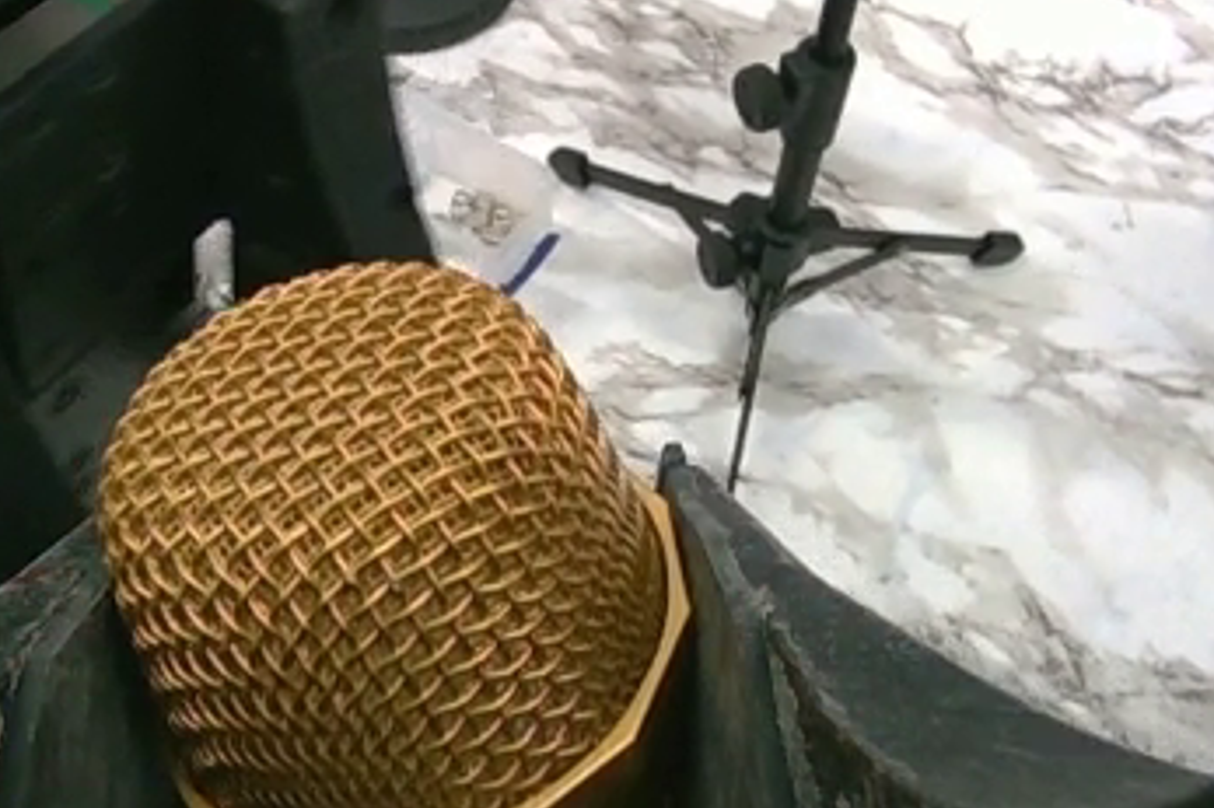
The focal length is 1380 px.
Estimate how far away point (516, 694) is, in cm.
10.6
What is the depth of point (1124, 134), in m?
0.61
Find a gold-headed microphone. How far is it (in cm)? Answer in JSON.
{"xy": [407, 606], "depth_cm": 10.3}
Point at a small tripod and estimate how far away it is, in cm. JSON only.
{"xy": [757, 239], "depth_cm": 50.9}
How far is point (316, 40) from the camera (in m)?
0.17
